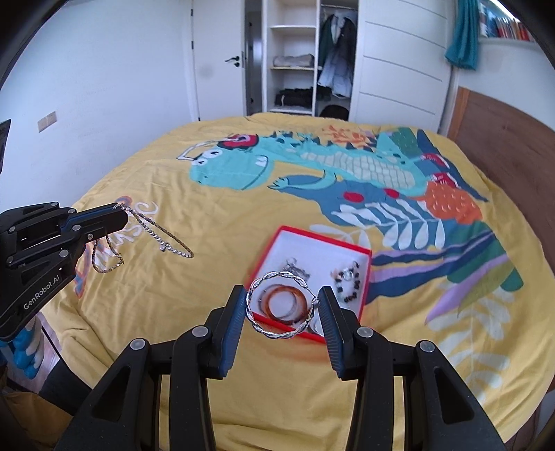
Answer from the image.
Query: Roughly how far is the surface at (x=400, y=76) from the surface at (x=272, y=92) in the actual scene? Roughly is fine.
Result: I get 102 cm.
Query: the camera and the surface at (x=400, y=76) more than 70 cm apart? Reply YES or NO.
Result: YES
Query: Report the depth value at the surface at (x=288, y=107). Roughly is fine.
Result: Looks like 156 cm.
Query: Between the surface at (x=222, y=186) and the surface at (x=206, y=328), which is further from where the shot was taken?
Result: The surface at (x=222, y=186), it's more distant.
Query: So how far away from us is the surface at (x=347, y=156) in this picture? Roughly is fine.
Result: 78 cm from the camera.
Query: distance from camera to the surface at (x=120, y=161)? Roughly is fine.
Result: Around 142 cm.
